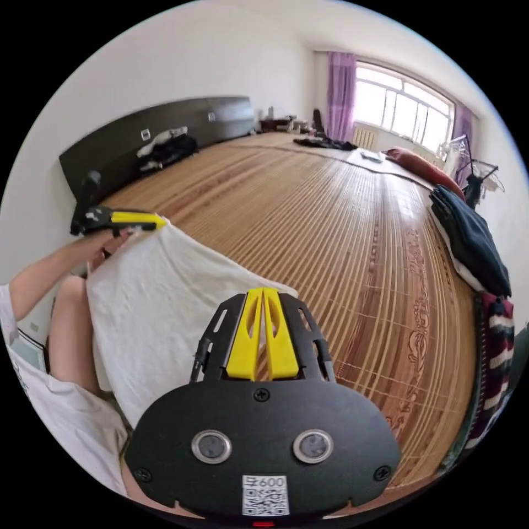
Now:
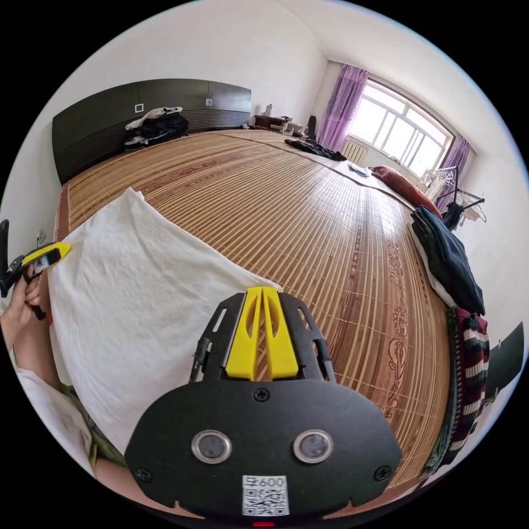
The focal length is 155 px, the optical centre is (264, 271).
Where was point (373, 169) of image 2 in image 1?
[387, 153]
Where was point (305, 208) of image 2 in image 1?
[320, 207]
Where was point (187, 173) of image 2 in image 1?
[204, 191]
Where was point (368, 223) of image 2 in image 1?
[386, 213]
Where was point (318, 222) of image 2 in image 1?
[334, 219]
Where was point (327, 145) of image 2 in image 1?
[337, 135]
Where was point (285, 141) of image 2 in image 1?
[294, 141]
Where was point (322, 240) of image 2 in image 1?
[338, 237]
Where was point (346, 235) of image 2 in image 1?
[363, 228]
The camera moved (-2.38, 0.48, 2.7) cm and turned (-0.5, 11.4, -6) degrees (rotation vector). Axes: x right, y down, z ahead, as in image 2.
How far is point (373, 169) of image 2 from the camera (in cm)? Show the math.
In image 1: (387, 153)
Lens distortion: too large to triangulate
Depth by eye ~ 121.1 cm
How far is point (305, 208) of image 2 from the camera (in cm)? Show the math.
In image 1: (320, 207)
Lens distortion: too large to triangulate
Depth by eye ~ 45.9 cm
